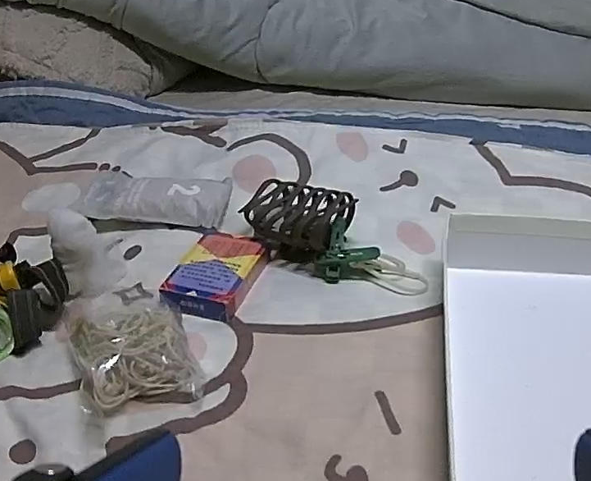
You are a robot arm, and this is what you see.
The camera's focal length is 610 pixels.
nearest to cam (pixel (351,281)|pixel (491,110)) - pixel (351,281)
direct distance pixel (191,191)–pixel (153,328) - 6.9 inches
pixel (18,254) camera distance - 21.0 inches
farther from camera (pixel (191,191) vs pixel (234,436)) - pixel (191,191)
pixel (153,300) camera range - 18.5 inches
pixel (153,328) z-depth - 16.2 inches
